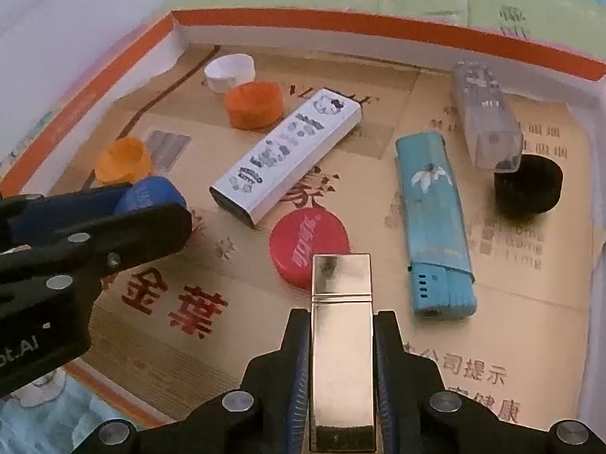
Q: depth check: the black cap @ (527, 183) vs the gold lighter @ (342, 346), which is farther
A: the black cap
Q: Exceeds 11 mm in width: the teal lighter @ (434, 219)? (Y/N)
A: Y
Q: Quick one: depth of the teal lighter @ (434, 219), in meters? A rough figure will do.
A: 0.15 m
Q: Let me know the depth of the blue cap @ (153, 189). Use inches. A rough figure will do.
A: 6 in
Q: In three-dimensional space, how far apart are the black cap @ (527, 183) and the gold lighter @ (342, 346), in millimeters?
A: 101 mm
